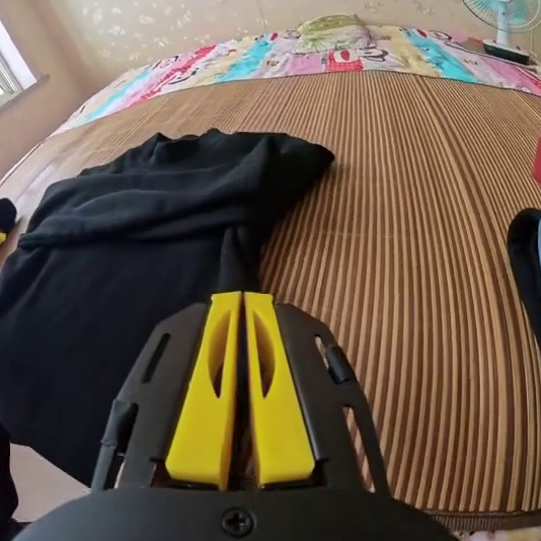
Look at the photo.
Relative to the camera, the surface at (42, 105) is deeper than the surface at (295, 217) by 105.6 cm.
